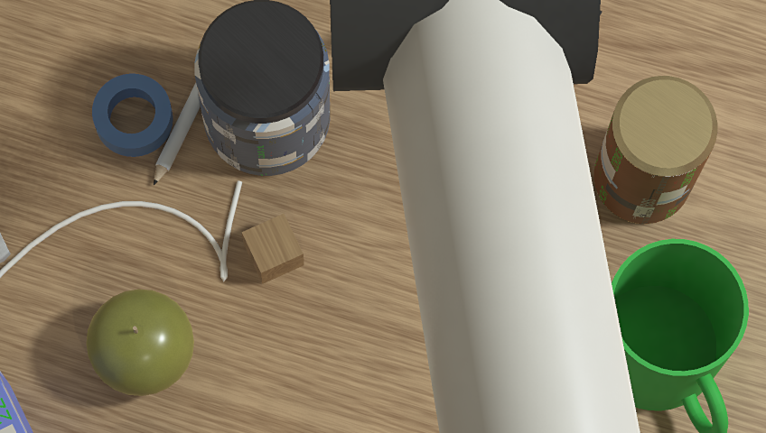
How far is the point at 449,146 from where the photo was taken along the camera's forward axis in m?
1.003

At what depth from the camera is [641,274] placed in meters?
1.531

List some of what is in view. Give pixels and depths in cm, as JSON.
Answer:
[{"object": "mug", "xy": [679, 326], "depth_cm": 156.3}, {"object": "jar", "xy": [264, 87], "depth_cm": 147.6}]

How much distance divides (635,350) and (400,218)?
0.179m

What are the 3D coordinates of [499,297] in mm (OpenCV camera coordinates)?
(48, 33, 973)

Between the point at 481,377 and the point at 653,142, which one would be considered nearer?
the point at 481,377

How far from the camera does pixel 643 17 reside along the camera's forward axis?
162.4 centimetres

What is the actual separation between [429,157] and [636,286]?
1.900 feet

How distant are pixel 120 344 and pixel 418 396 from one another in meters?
0.201

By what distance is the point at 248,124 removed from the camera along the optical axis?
148.7 centimetres

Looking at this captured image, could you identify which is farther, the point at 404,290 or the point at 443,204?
the point at 404,290

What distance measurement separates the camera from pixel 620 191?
5.034ft

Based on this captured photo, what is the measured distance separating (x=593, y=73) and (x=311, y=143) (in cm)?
52.1

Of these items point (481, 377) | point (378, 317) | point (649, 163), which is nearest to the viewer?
point (481, 377)

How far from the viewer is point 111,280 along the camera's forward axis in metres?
1.569

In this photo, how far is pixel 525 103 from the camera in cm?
100.6

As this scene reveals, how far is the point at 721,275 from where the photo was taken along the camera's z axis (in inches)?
58.34

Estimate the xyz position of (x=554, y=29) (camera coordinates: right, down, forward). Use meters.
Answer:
(0.075, -0.082, 1.031)
